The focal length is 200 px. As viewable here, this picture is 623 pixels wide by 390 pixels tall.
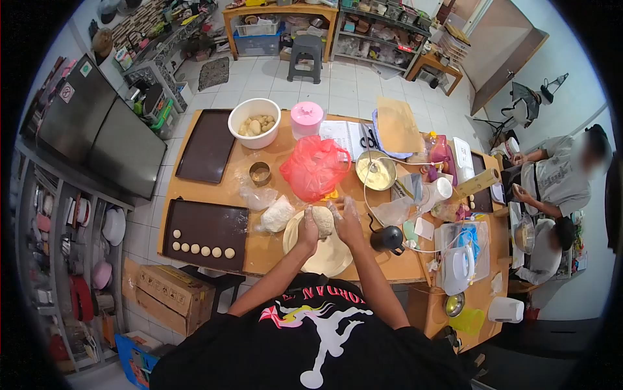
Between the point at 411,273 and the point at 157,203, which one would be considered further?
the point at 157,203

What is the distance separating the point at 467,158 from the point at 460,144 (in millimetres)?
80

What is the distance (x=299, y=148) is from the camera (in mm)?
695

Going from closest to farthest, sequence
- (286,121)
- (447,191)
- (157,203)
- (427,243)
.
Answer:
(447,191) < (427,243) < (286,121) < (157,203)

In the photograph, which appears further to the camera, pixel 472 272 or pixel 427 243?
pixel 427 243

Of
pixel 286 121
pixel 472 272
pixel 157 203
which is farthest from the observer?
pixel 157 203

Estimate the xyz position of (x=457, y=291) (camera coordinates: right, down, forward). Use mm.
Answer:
(553, 348, 581)

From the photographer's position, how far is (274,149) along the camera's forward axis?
2.641ft

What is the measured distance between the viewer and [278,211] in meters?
0.686

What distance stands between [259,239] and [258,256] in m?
0.062

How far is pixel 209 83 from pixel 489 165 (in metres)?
2.725

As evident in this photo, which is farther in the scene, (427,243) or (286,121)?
(286,121)

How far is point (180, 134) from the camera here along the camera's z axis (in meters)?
1.543

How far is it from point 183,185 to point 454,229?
1173 mm

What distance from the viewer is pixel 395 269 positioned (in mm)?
728

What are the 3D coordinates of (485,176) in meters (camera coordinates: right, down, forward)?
(0.674, -0.105, 0.580)

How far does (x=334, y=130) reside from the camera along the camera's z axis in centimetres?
84.1

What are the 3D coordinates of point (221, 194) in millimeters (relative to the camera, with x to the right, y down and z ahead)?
(-370, -32, 722)

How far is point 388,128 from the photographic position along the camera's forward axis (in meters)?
0.803

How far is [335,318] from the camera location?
305mm

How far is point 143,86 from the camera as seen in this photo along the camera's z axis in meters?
1.061

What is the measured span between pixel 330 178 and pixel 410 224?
382 millimetres

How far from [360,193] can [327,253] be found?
269 millimetres
